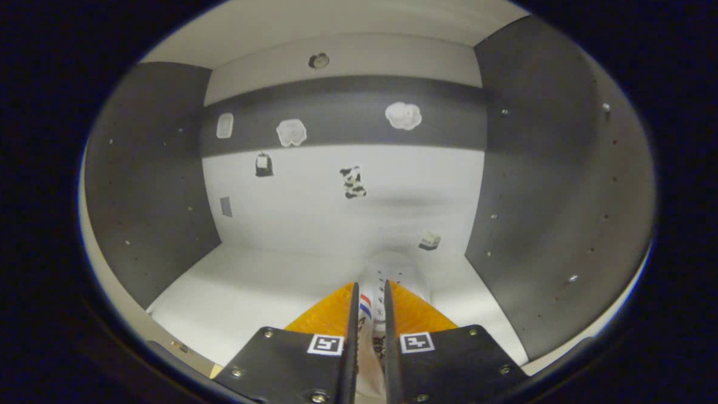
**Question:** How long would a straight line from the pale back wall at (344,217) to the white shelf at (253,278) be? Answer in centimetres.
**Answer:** 18.6 cm

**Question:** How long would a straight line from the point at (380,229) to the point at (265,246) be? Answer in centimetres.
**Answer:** 21.4 cm

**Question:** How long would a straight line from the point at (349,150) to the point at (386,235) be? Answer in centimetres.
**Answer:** 15.9 cm

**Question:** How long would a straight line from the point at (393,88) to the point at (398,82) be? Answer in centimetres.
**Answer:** 1.4 cm

